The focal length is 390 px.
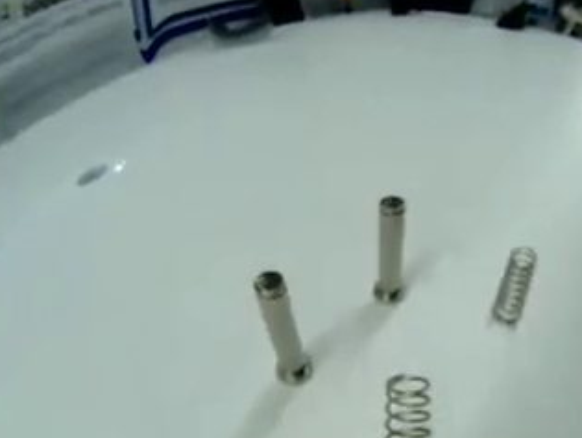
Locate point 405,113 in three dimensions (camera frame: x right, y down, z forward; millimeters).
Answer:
(119, -119, 409)

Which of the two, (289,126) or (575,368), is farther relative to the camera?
(289,126)

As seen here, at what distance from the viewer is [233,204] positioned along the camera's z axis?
0.974 feet

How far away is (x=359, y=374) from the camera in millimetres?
164

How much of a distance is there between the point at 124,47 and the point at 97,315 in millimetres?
929

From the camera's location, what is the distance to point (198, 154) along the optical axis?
15.22 inches

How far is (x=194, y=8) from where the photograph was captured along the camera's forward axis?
208.3 centimetres

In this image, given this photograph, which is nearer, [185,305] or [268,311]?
[268,311]

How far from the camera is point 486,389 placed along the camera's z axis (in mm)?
144

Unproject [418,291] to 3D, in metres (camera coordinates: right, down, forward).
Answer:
(0.068, 0.038, 0.199)

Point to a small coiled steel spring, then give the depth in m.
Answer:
(409, 422), 0.139 m

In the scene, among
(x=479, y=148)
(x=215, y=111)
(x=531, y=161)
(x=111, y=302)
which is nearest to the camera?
(x=111, y=302)

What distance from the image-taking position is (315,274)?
0.727 feet

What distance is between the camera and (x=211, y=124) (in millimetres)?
451

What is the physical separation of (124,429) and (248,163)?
244 millimetres

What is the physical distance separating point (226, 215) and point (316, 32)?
2.893 feet

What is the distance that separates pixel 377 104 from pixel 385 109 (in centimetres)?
2.1

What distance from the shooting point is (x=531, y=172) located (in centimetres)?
28.6
